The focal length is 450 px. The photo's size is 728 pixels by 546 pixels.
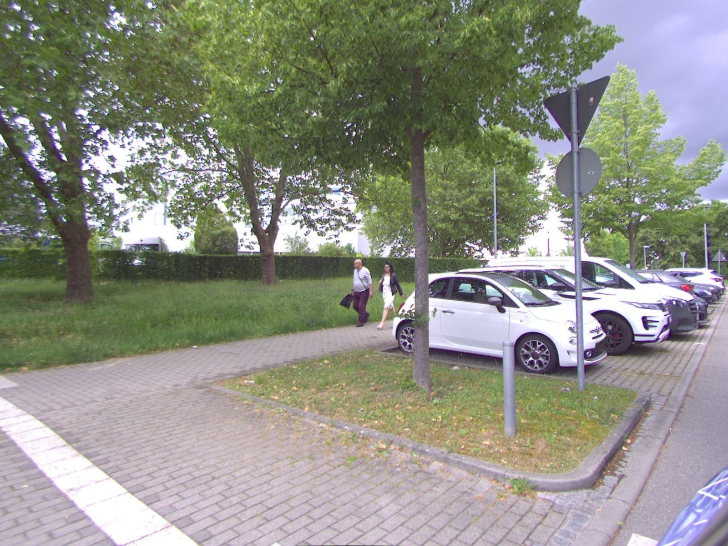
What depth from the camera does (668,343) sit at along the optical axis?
9.38 m

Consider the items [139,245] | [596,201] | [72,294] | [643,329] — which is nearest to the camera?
[643,329]

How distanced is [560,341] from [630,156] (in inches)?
505

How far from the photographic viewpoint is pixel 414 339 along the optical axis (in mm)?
8335

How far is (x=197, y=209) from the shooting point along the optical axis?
2350cm

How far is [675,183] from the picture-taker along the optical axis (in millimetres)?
16553

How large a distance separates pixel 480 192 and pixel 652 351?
21.4m

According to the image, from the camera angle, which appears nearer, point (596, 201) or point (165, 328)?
point (165, 328)

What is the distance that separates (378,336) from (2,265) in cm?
1793

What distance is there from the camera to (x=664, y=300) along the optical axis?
8.57 metres

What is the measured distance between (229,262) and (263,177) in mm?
5943

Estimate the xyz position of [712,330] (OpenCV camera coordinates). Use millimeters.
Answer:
(8457, 1340, 11260)

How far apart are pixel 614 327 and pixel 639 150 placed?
38.6 ft

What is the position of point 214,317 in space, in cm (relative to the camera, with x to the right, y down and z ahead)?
(-372, 108, 1117)

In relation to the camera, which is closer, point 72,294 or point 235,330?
point 235,330

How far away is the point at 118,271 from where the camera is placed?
19.5m

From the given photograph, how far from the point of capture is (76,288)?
1384cm

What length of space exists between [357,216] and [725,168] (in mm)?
17151

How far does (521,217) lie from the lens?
3123 centimetres

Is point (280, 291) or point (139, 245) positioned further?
point (139, 245)

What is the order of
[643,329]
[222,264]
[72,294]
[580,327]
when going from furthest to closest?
1. [222,264]
2. [72,294]
3. [643,329]
4. [580,327]

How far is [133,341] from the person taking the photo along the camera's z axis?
843 cm

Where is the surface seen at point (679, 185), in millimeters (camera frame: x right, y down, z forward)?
(11426, -3054, 16710)
